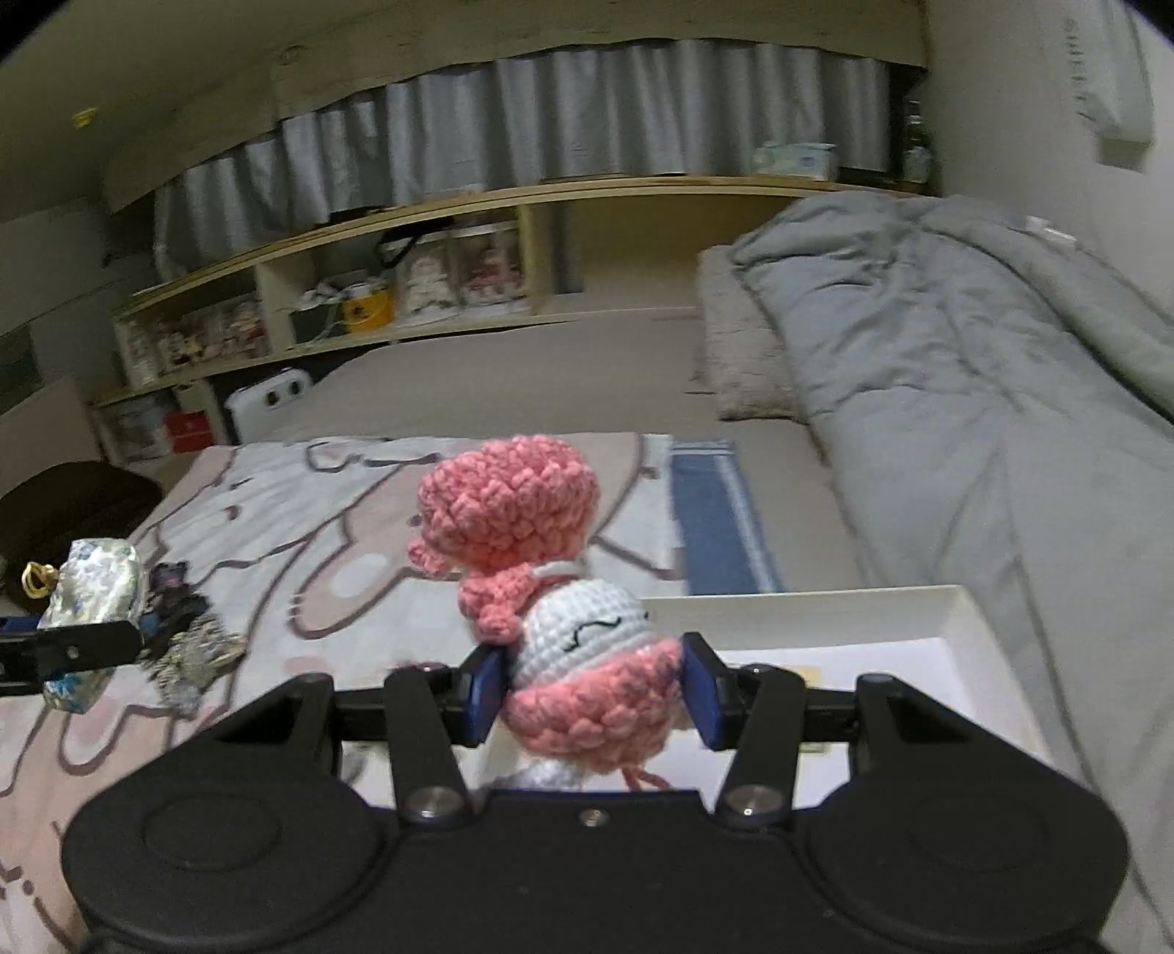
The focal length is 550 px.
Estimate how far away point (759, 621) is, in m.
0.365
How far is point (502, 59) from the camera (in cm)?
102.2
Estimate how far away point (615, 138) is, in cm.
114.5
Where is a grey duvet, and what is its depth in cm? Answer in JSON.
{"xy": [984, 379], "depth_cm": 46.9}
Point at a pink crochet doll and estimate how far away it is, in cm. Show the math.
Location: (507, 511)
Edges: (477, 450), (620, 771)
Span in pixels = sqrt((620 - 477)^2 + (771 - 450)^2) = 351 px
True span ≈ 8.7 cm
Distance from the camera = focal length * true span / span in pixels = 550 * 8.7 / 351 = 13.6 cm
